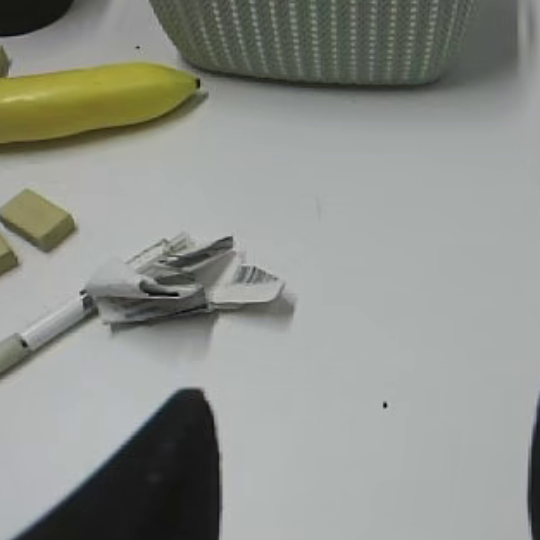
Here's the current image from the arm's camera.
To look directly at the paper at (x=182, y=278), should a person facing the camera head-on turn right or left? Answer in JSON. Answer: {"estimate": "right"}
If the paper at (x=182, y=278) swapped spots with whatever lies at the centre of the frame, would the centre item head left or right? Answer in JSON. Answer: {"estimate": "left"}
